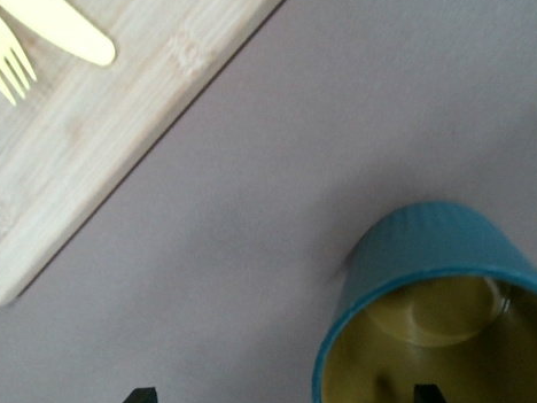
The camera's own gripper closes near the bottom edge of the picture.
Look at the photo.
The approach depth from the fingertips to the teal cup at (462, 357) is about 3.5 cm.
